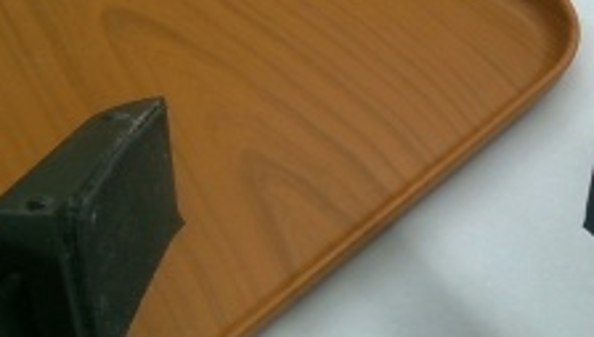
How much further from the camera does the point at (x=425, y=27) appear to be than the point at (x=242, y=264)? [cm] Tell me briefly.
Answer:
3.7 centimetres farther.
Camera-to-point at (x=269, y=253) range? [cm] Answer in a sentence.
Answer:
I'd estimate 16.4 centimetres.
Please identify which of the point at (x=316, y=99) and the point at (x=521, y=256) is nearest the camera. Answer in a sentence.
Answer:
The point at (x=521, y=256) is the nearer one.
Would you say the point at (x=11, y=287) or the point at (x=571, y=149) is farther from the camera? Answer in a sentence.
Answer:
The point at (x=571, y=149) is further away.
